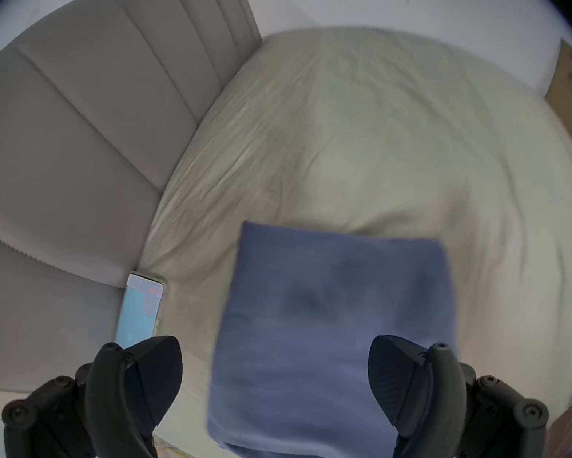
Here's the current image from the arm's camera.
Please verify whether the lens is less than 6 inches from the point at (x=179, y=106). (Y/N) N
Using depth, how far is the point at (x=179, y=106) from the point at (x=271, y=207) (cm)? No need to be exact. My estimate is 26 centimeters.
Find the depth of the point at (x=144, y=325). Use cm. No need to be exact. 20 centimeters.
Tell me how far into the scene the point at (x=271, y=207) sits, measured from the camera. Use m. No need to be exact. I'd say 0.24 meters.
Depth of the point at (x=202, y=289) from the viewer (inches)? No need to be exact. I'd say 8 inches.
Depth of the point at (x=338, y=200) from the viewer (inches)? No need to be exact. Looks like 9 inches.
